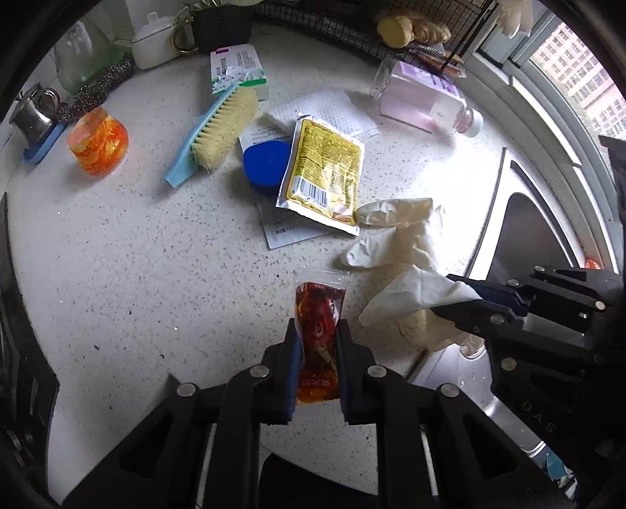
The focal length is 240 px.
Q: Let me know the depth of the blue-backed scrubbing brush seen at (215, 129). (Unit: m)
A: 0.159 m.
Q: I want to know how far the yellow foil packet seen at (325, 168) is from the camera. (Unit: m)
A: 0.179 m.
Q: farther from camera: the blue lid seen at (266, 161) or the spot at (392, 428)?
A: The blue lid seen at (266, 161).
Q: How far into the scene is the spot at (221, 302), counting from the camera (m)?
A: 0.164 m.
